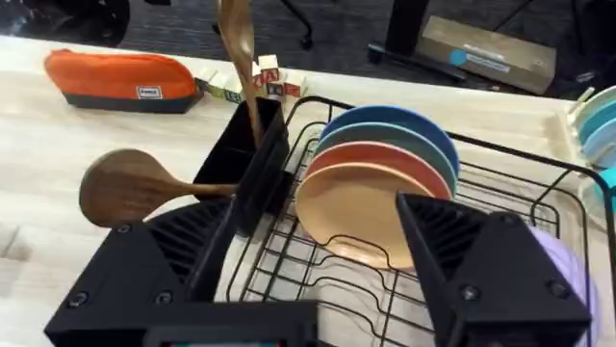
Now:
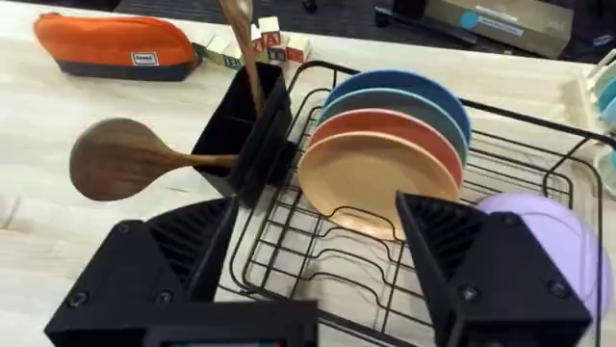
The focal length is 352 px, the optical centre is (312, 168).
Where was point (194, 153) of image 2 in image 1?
[196, 182]
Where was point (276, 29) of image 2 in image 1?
[275, 66]
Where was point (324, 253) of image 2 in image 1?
[320, 282]
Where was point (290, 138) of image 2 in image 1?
[287, 168]
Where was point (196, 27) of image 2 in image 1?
[199, 63]
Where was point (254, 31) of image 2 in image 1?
[255, 68]
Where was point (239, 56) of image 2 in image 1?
[239, 91]
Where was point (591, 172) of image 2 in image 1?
[575, 202]
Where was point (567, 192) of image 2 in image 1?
[554, 221]
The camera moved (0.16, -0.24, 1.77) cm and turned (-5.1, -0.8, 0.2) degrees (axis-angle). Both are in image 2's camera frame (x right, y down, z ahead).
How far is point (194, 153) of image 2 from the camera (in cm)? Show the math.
In image 1: (196, 182)
Lens distortion: small
Corrected for the turn = (196, 182) rotated by (5.1, 0.8, -0.2) degrees = (201, 151)
Disparity in x = 201 - 194 = 7 px, too small to triangulate
Depth by eye ≈ 37.5 cm
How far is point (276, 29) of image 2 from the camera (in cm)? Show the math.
In image 1: (275, 66)
Lens distortion: small
Corrected for the turn = (275, 66) rotated by (5.1, 0.8, -0.2) degrees = (278, 31)
Disparity in x = 278 - 276 = 2 px, too small to triangulate
Depth by eye ≈ 54.1 cm
